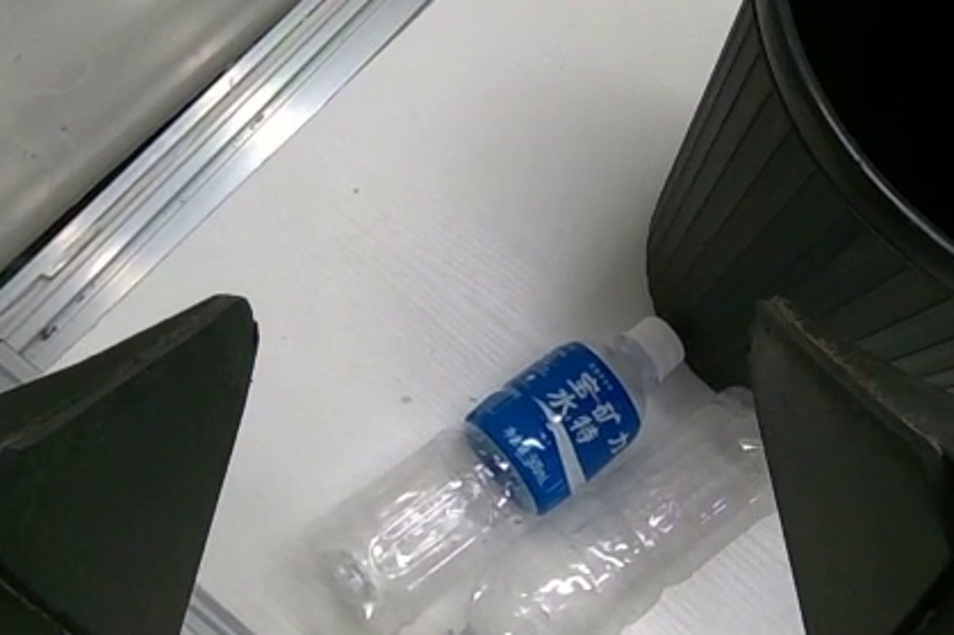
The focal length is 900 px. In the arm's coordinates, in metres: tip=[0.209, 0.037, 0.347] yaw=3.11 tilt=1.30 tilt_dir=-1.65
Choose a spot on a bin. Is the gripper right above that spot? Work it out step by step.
Bin: at (775, 233)
Spot straight below the gripper: (418, 509)
Error right in the picture ≈ 0.117 m
Error up in the picture ≈ 0.082 m
Picture right, in the arm's axes = (cos(yaw), sin(yaw)) = (cos(3.11), sin(3.11)) = (-1.000, 0.032)
Picture up, in the arm's axes = (-sin(yaw), cos(yaw)) = (-0.032, -1.000)
Move = error right · picture right + error up · picture up = 0.117 · (-1.000, 0.032) + 0.082 · (-0.032, -1.000) = (-0.120, -0.078) m
Goal = tip + move = (0.209, 0.037) + (-0.120, -0.078) = (0.089, -0.041) m
Length of the move = √((-0.120)² + (-0.078)²) = 0.143 m
Lined up (within 0.02 m)? 0.143 ≥ 0.02, so no
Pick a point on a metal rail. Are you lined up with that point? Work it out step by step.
Metal rail: at (276, 94)
Spot straight below the gripper: (418, 509)
Error right in the picture ≈ -0.100 m
Error up in the picture ≈ 0.248 m
Picture right, in the arm's axes = (cos(yaw), sin(yaw)) = (cos(3.11), sin(3.11)) = (-1.000, 0.032)
Picture up, in the arm's axes = (-sin(yaw), cos(yaw)) = (-0.032, -1.000)
Move = error right · picture right + error up · picture up = -0.100 · (-1.000, 0.032) + 0.248 · (-0.032, -1.000) = (0.092, -0.251) m
Goal = tip + move = (0.209, 0.037) + (0.092, -0.251) = (0.301, -0.214) m
Length of the move = √(0.092² + (-0.251)²) = 0.267 m
Lined up (within 0.02 m)? 0.267 ≥ 0.02, so no
